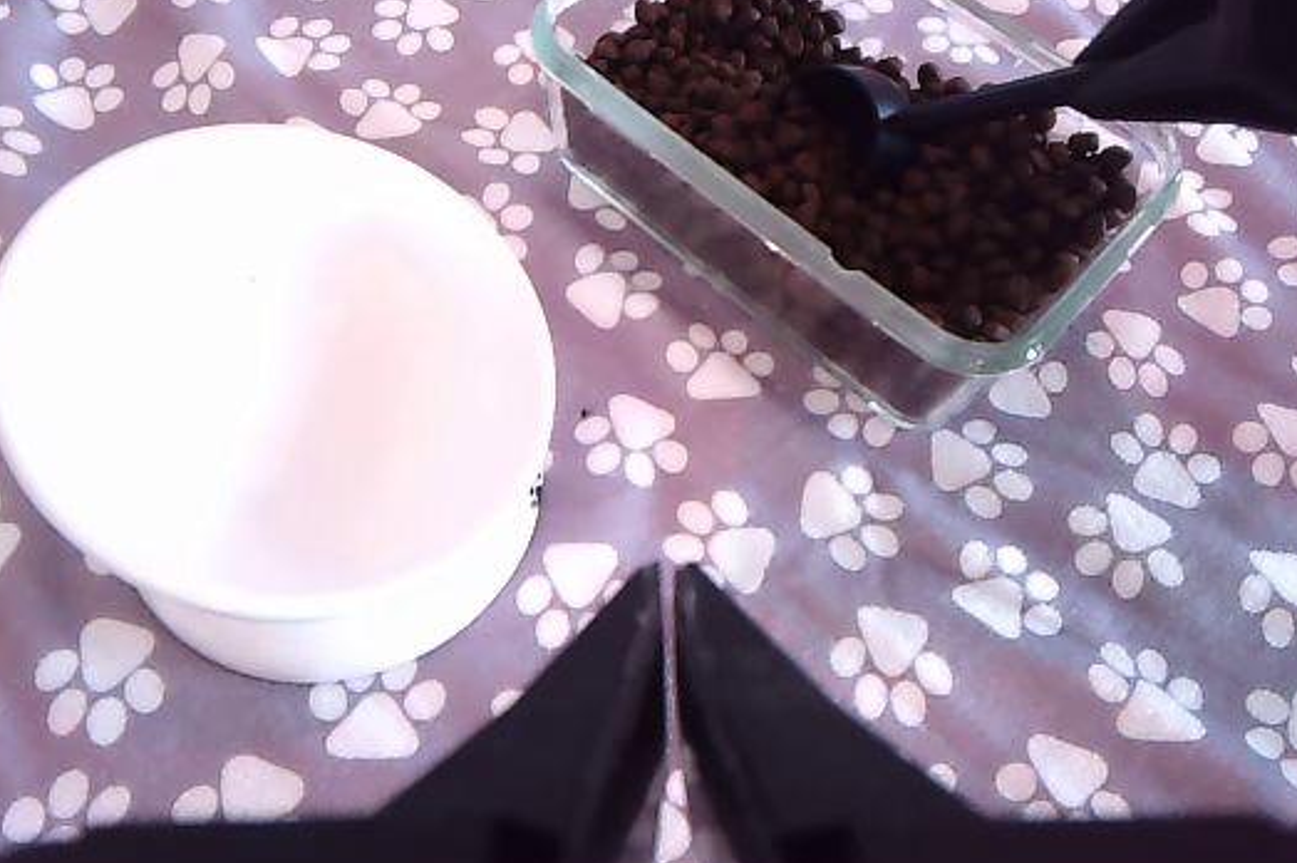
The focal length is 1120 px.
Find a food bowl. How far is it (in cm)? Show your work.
Pixel: (264, 370)
Opposite edges: (63, 191), (507, 580)
Apparent size = √((507 − 63)² + (580 − 191)²) = 590 px
Real size ≈ 14.9 cm
Depth = focal length × real size / apparent size = 1120 × 14.9 / 590 = 28.3 cm
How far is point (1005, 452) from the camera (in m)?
0.35
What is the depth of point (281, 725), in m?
0.29
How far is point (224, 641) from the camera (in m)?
0.29
